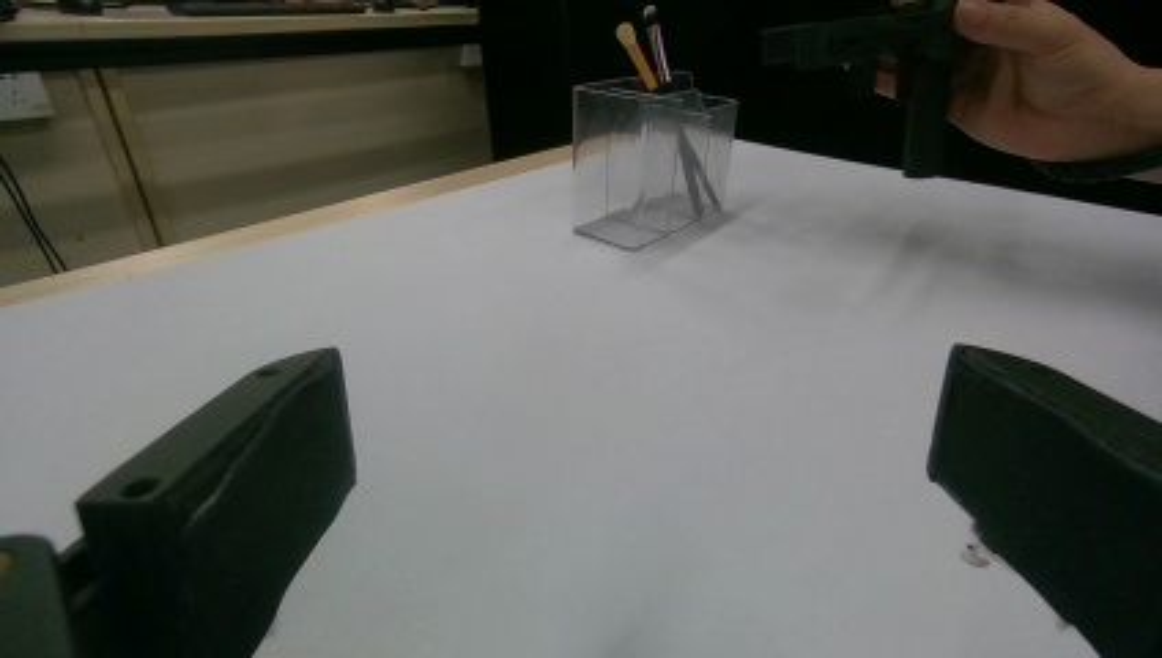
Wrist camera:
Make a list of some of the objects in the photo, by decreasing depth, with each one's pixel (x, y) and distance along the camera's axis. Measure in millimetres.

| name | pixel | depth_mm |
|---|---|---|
| white wall socket | [470, 56] | 1812 |
| wooden brush | [626, 34] | 426 |
| clear plastic pen holder | [648, 165] | 383 |

